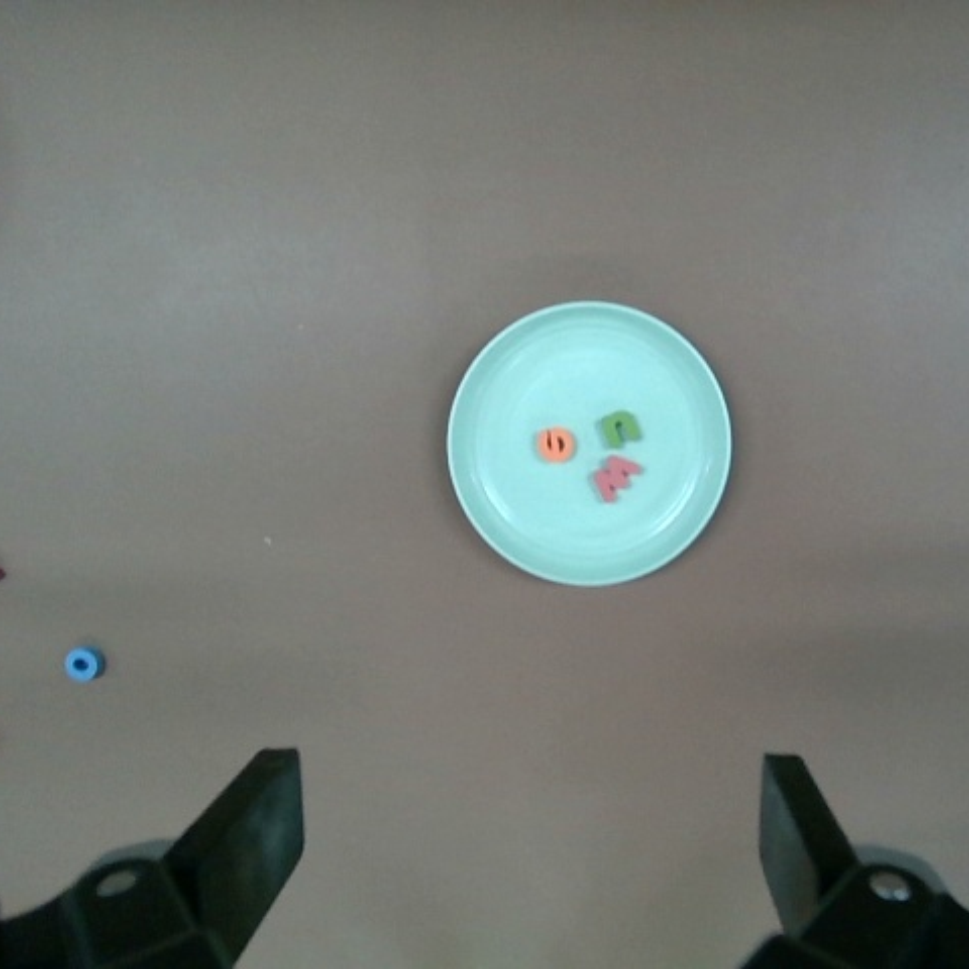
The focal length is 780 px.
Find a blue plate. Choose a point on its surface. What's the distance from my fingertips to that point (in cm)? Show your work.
Where the fingertips would meet: pixel (539, 772), depth ≈ 16.4 cm
Blue plate: pixel (574, 364), depth ≈ 56.0 cm
Forward = object depth − fingertip depth = 56.0 − 16.4 = 39.6 cm
Right of the fingertips ≈ -0.1 cm
Down from the fingertips ≈ -14.8 cm
Distance = √(forward² + right² + down²) = √(39.6² + (-0.1)² + (-14.8)²) = 42.3 cm
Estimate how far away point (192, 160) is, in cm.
54.5
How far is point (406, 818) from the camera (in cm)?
61.7
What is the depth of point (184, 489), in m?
0.58
